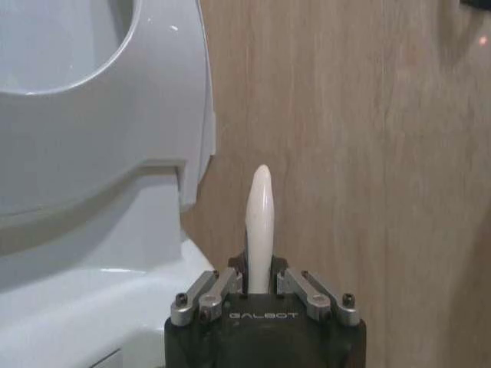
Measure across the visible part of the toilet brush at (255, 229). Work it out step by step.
Physical size ≈ 2.1 cm
Edge pixels: (245, 229), (274, 229)
Size in the image = 274 − 245 = 29 px
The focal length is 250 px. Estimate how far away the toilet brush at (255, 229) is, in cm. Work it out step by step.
Depth = focal length × physical size / size in the image = 250 × 2.1 / 29 = 18.1 cm
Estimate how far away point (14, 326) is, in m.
0.168
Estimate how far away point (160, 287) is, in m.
0.244
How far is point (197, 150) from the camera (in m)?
0.305
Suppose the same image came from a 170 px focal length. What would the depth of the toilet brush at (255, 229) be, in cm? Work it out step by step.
Depth = focal length × physical size / size in the image = 170 × 2.1 / 29 = 12.3 cm
